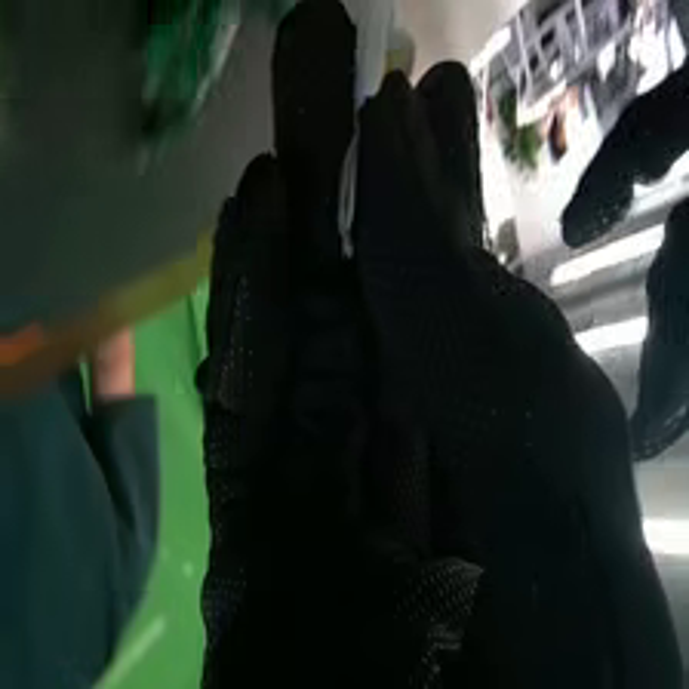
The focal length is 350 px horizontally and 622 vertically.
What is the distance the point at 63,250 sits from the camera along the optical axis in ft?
0.645

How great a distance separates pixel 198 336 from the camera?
119.3 centimetres

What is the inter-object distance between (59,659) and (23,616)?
3.03 inches

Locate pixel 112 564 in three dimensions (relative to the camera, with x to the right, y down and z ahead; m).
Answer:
(-0.463, 0.246, 0.678)

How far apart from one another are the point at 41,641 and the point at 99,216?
0.635 metres

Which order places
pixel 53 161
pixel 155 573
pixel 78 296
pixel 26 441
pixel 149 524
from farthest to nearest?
pixel 155 573
pixel 149 524
pixel 26 441
pixel 78 296
pixel 53 161

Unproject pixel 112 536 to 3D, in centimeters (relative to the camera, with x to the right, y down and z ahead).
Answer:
(-46.4, 21.6, 67.8)

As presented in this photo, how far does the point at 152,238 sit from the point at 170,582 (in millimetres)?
1084

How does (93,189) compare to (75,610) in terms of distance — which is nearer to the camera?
(93,189)

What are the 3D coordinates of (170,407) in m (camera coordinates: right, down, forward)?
(-0.581, 0.121, 1.136)

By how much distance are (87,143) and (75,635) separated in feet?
2.254

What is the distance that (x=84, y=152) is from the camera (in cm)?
17.0

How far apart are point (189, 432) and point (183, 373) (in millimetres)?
115

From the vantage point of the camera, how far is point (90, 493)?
64.4cm

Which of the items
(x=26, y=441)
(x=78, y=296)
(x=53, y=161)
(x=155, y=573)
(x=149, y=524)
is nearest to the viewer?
(x=53, y=161)

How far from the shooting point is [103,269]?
0.225 meters

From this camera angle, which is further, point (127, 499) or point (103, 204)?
point (127, 499)

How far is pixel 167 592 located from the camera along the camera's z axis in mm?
1104

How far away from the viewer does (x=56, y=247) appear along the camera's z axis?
7.57 inches

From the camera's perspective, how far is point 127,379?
2.395 ft

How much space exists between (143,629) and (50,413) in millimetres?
606

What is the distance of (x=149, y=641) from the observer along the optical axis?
104.9cm

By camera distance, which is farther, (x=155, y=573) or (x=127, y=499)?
(x=155, y=573)
